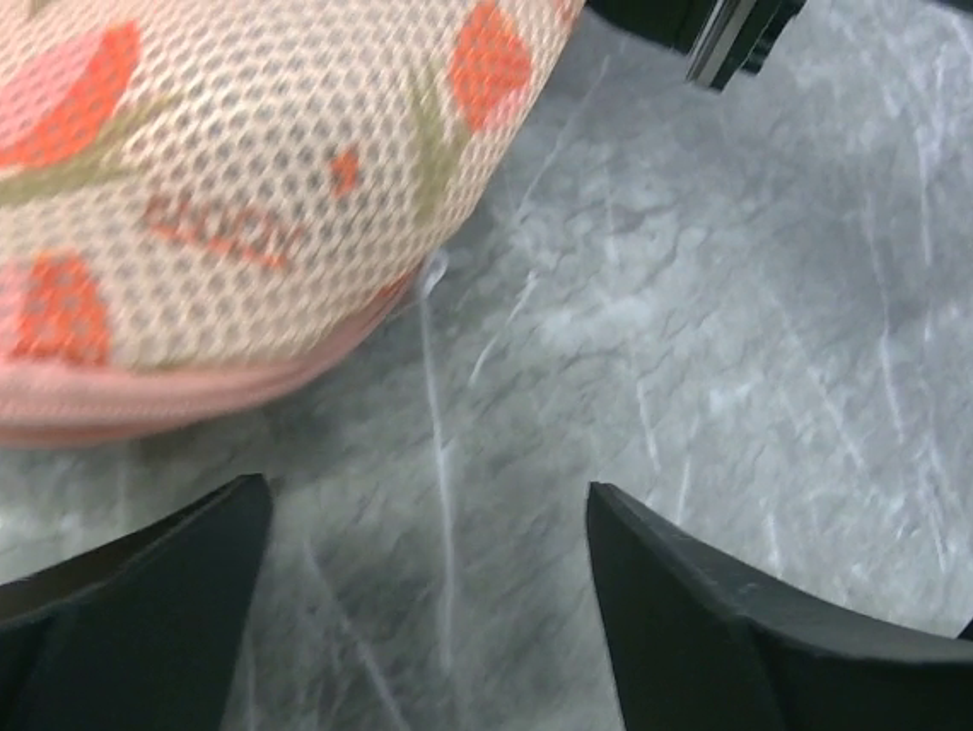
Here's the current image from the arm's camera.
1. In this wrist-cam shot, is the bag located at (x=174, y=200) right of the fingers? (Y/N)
N
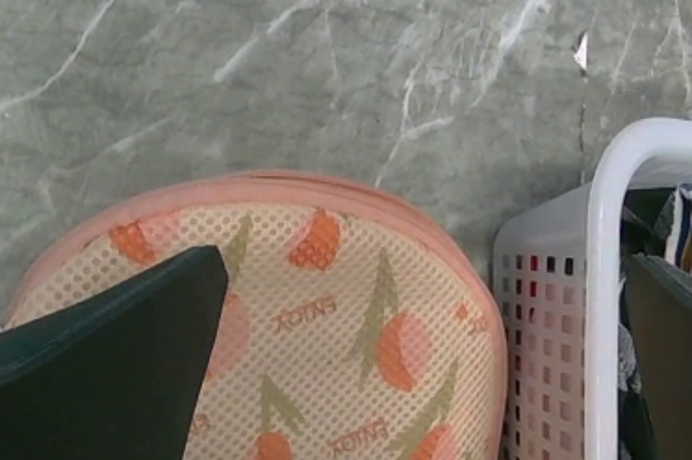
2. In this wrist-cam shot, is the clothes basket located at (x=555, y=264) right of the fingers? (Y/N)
Y
